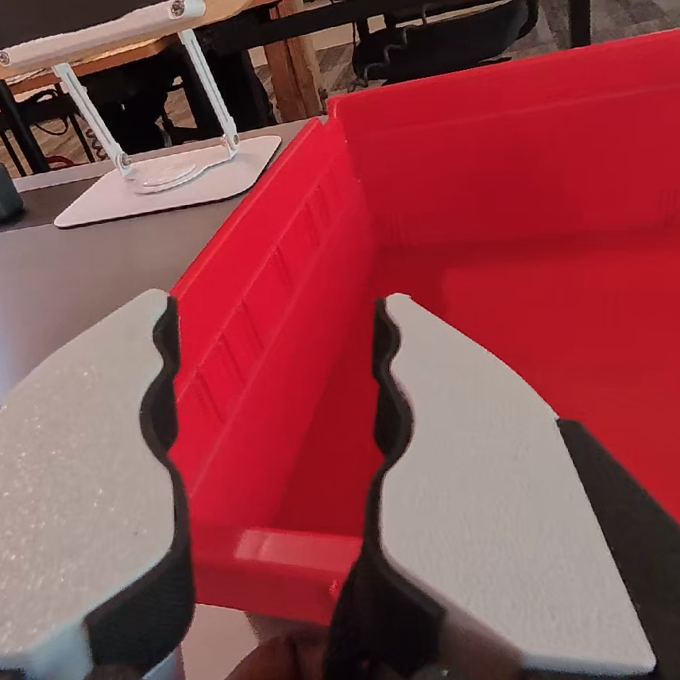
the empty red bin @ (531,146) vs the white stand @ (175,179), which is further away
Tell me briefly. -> It would be the white stand.
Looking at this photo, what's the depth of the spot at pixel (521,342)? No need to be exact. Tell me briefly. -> The depth is 33 cm.
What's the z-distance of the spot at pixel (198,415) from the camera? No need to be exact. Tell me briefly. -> The depth is 22 cm.
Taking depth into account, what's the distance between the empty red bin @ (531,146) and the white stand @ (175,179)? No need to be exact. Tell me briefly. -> Roughly 39 cm in a straight line.
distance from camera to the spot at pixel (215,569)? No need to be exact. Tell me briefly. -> I'd estimate 18 cm.
